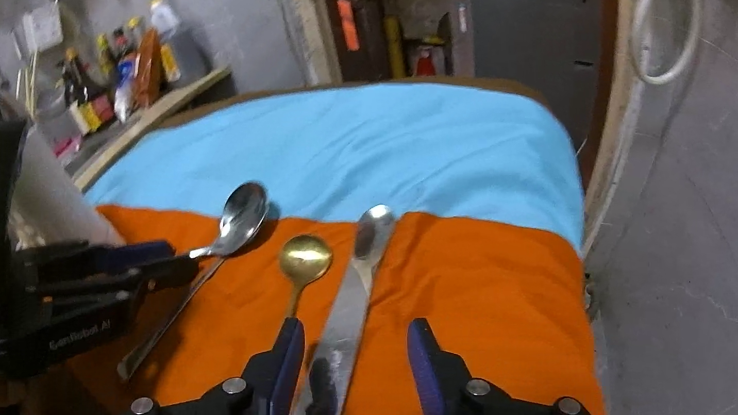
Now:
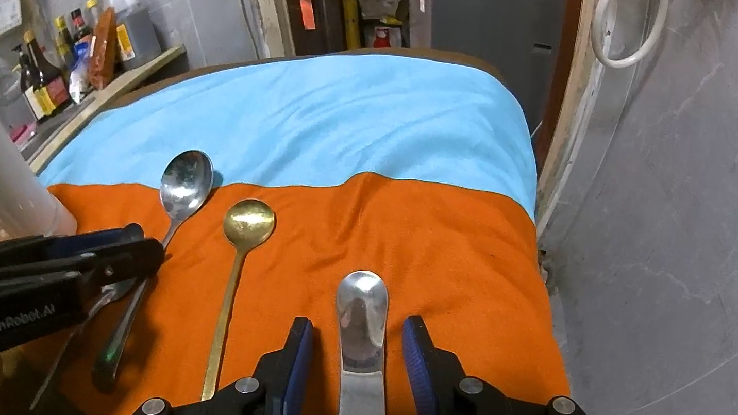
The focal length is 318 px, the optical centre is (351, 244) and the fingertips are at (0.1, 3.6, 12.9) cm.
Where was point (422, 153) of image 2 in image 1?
[474, 190]
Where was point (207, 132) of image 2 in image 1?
[260, 162]
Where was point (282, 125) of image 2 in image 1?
[335, 159]
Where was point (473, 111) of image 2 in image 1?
[522, 144]
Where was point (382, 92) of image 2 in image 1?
[432, 124]
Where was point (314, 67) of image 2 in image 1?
[363, 97]
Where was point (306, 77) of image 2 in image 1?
[356, 108]
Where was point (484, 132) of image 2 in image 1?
[532, 166]
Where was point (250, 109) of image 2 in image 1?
[301, 140]
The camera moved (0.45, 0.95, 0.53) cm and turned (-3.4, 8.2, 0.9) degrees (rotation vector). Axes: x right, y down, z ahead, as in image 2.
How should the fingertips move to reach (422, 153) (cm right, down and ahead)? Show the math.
Match in image 1: (474, 190)
Lens distortion: small
Without the rotation = (474, 190) rotated by (3.4, -8.2, -0.9) degrees = (424, 172)
Parallax in y = 172 - 153 = 19 px
Pixels from centre = 172 - 244 = -72 px
Depth = (focal length * move down - pixels from centre * move ahead) / parallax = (318 * 0.95 - (-72) * 0.53) / 19 = (302.1 - (-38.16)) / 19 = 340.26 / 19 = 17.9 cm
Right of the camera ~ 4.2 cm
Down from the camera ~ -5.3 cm
From the fingertips = (right, down, depth) - fingertips = (4.2, -5.3, 17.9) - (0.1, 3.6, 12.9) = (4.1, -8.9, 5.0) cm
Would closing now pinch that exact spot? no
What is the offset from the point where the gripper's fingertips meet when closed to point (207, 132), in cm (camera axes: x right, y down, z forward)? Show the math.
Match in image 1: (260, 162)
Lens distortion: too large to triangulate
Estimated depth ~ 22.2 cm
Right of the camera ~ -11.3 cm
Down from the camera ~ -8.8 cm
From the fingertips = (right, down, depth) - fingertips = (-11.3, -8.8, 22.2) - (0.1, 3.6, 12.9) = (-11.4, -12.4, 9.3) cm
Would closing now pinch that exact spot? no
